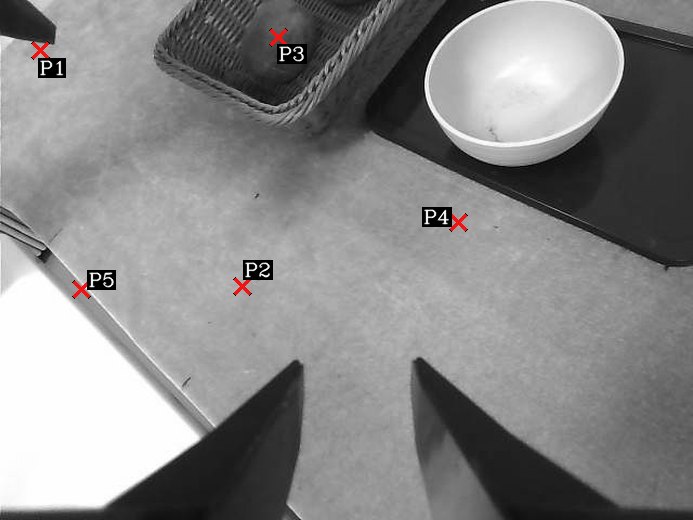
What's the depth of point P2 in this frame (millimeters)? It's 381 mm away.
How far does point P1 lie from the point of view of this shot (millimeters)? Somewhere near 613 mm.
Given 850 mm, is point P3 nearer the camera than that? yes
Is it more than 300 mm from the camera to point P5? yes
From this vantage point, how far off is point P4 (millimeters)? Around 348 mm.
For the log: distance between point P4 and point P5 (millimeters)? Looks like 331 mm.
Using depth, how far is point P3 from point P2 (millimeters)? Around 204 mm.
